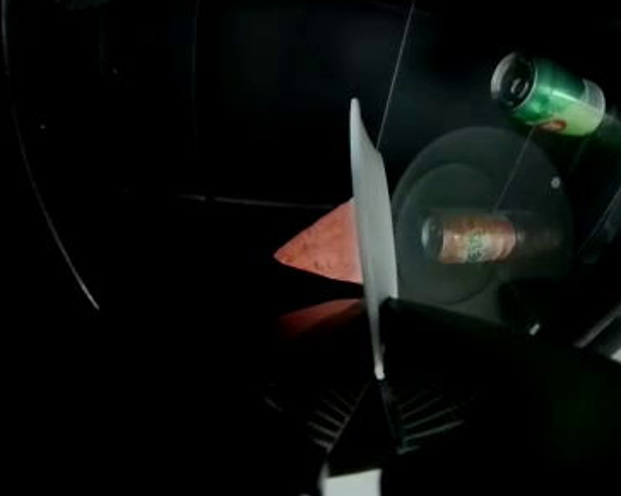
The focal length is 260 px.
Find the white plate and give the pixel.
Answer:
(368, 206)

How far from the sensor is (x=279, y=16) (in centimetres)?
18.8

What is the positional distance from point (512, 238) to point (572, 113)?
18.3cm

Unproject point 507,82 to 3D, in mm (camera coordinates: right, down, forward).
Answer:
(161, -135, 144)

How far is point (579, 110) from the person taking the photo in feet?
0.400

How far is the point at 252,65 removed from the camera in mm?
228

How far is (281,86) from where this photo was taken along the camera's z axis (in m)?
0.243

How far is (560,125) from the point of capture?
0.139 m

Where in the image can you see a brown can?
(479,238)

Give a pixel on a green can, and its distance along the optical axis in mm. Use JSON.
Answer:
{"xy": [551, 100], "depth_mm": 122}

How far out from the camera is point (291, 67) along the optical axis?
22.7 cm

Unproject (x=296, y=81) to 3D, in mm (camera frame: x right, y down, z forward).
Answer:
(-23, -170, 238)

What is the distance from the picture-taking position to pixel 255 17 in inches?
7.49

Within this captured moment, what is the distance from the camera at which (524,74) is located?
4.93 inches
